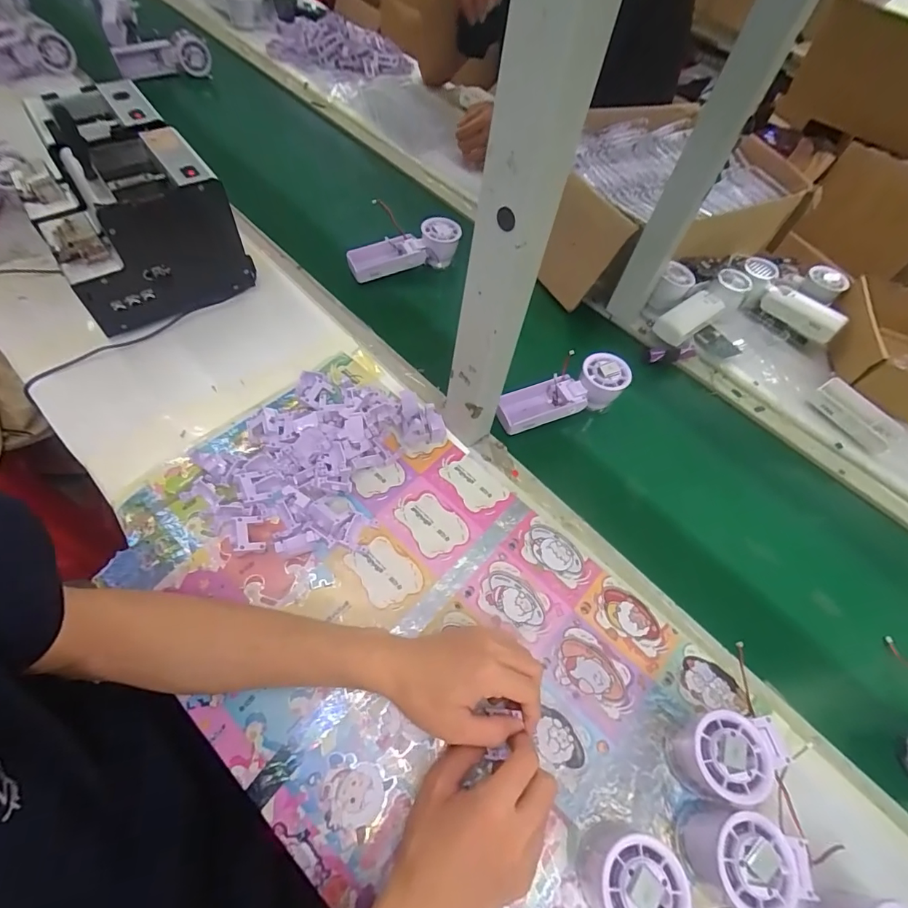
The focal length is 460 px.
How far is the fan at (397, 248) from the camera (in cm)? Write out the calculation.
Edge pixels: (346, 257), (461, 236)
Actual size ~ 18.1 cm
Apparent size = sqrt((461 - 346)**2 + (257 - 236)**2) = 117 px
Distance = focal length * actual size / apparent size = 460 * 18.1 / 117 = 71.2 cm
